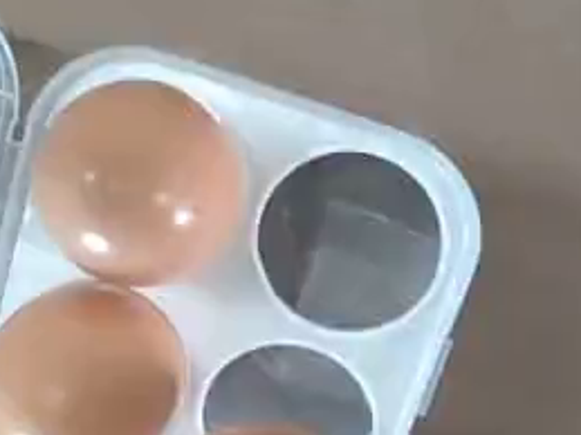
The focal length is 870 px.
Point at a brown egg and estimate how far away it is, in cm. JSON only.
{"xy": [137, 184], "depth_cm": 16.7}
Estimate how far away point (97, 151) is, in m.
0.167
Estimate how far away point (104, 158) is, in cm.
16.7
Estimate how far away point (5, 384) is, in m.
0.177
